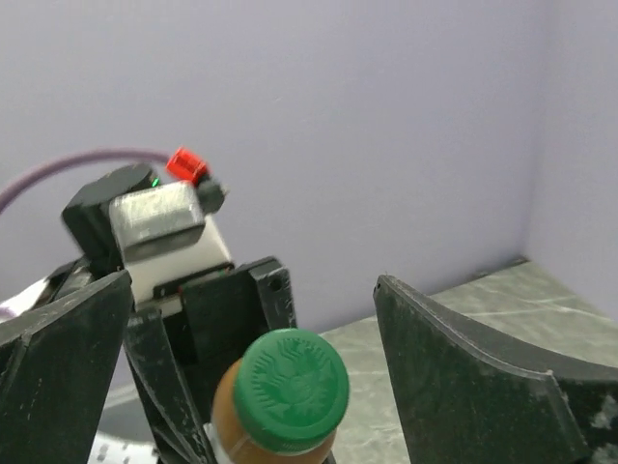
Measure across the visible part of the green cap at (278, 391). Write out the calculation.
Real size ≈ 3.9 cm
Endpoints: (234, 391), (349, 391)
Apparent size = 349 - 234 = 115 px
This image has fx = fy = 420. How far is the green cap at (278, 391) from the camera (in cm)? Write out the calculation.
Distance from the camera = focal length × real size / apparent size = 420 × 3.9 / 115 = 14.2 cm
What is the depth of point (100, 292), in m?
0.124
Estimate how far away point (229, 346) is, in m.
0.249
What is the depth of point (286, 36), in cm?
59.0
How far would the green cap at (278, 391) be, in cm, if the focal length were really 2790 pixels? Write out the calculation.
Distance from the camera = focal length × real size / apparent size = 2790 × 3.9 / 115 = 94.6 cm
